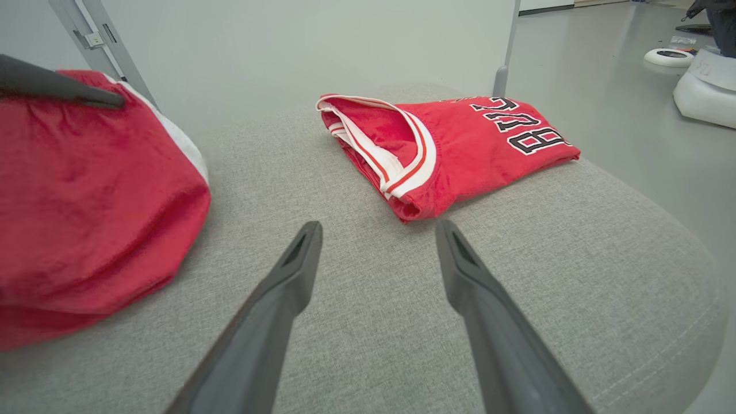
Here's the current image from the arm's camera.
How much more depth does the spot at pixel (184, 52) have than the garment near (87, 201)? Give it in inches.
Answer: Estimated 16.5 in.
What distance separates the spot at pixel (201, 113) from the camera? Give it in inches.
Answer: 26.8 in.
How far from the camera would you say the spot at pixel (388, 382) is? Give it in inches.
Answer: I'd say 6.1 in.
I'd like the distance from the camera to the spot at pixel (249, 171). Give it in inches.
Answer: Depth: 11.6 in.
The spot at pixel (167, 358) — depth? Give it in inches.
Answer: Somewhere near 6.5 in.
How far is the spot at pixel (359, 286) from me, looking through this camera? Give it in inches.
Answer: Depth: 7.6 in.
Tell me how far into the scene the spot at pixel (213, 246) sits, measured from the camera. Give it in inches.
Answer: Roughly 8.7 in.
